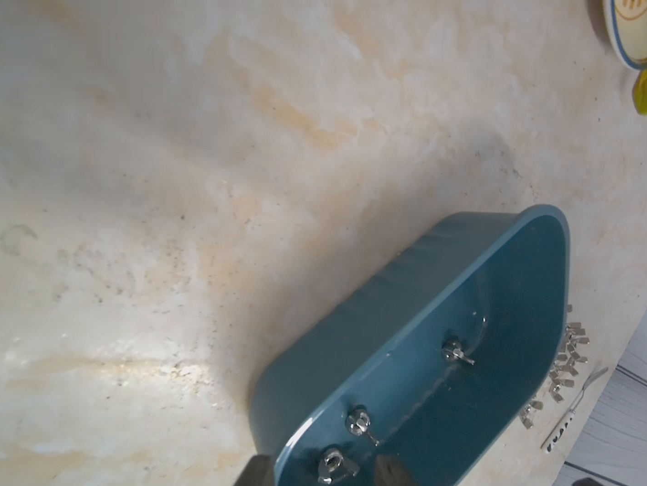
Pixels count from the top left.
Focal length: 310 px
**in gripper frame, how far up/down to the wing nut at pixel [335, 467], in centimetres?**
down by 14.0 centimetres

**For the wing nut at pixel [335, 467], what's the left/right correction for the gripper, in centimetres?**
right by 1.7 centimetres

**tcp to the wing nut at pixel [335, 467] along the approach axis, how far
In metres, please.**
approx. 0.094 metres

